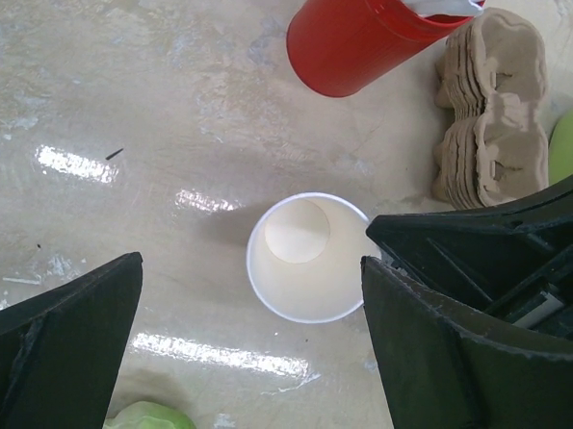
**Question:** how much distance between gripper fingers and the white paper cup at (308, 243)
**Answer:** 7.7 inches

